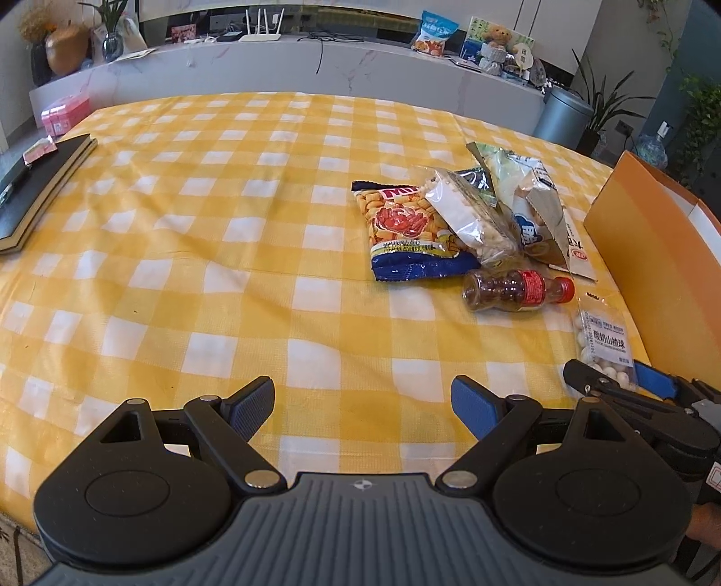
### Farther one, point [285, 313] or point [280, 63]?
Point [280, 63]

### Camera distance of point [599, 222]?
Approx. 12.3 inches

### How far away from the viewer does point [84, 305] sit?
Approx. 7.0 inches

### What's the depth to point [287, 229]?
Approx. 9.9 inches

